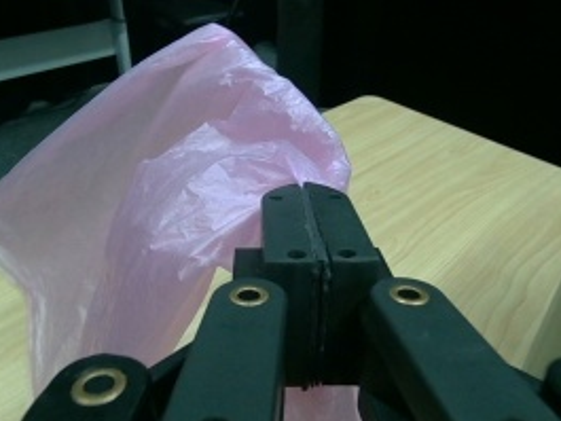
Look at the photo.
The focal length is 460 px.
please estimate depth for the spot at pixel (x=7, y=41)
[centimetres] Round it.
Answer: 172 centimetres
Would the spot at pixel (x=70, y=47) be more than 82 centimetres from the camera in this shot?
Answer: Yes
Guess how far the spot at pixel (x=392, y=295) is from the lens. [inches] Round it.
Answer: 3 inches
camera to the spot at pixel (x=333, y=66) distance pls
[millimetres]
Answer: 1712 millimetres
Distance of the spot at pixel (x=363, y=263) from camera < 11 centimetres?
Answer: Yes
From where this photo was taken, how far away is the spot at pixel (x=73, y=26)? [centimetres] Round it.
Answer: 188 centimetres
